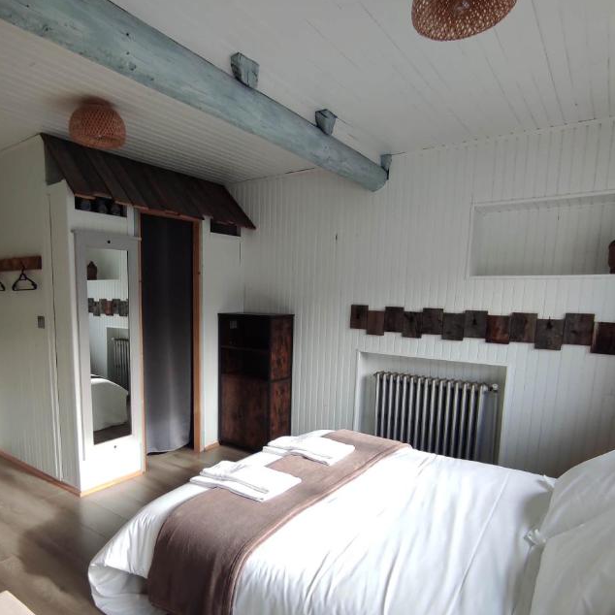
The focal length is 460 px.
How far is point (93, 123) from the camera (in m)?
2.39
